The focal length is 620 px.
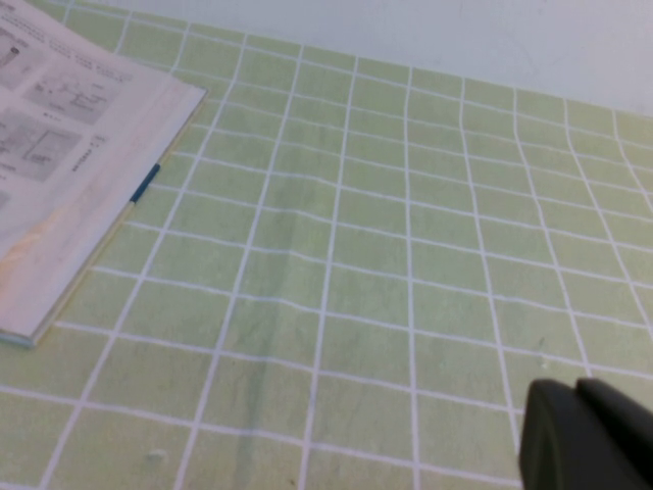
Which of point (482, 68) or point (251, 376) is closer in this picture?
point (251, 376)

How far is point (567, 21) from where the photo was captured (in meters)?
0.531

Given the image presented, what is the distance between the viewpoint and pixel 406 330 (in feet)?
1.086

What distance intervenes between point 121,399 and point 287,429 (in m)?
0.072

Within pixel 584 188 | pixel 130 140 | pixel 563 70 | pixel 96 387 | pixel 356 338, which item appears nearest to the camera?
pixel 96 387

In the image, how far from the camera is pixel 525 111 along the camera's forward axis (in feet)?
1.790

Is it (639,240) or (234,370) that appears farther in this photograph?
(639,240)

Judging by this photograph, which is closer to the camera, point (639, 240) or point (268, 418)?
point (268, 418)

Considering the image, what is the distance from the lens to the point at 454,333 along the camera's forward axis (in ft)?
1.103

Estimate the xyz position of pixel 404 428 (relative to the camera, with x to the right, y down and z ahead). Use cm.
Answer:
(3.7, 7.8, 28.6)

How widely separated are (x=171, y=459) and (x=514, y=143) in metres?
0.381

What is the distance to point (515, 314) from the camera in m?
0.357

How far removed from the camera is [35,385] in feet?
0.867

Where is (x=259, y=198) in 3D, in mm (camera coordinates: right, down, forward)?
(-41, -38, 391)

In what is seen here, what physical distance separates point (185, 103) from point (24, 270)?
0.197 metres

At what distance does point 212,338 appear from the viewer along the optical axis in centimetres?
30.1

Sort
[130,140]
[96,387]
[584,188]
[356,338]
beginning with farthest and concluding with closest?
[584,188] → [130,140] → [356,338] → [96,387]

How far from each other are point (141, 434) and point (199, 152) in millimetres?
214

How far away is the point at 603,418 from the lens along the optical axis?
9.8 centimetres

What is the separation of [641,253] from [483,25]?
0.780 ft

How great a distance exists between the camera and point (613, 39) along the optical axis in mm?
540

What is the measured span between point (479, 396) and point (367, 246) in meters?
0.114

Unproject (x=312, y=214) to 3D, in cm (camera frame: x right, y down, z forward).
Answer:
(-0.7, -2.8, 38.9)
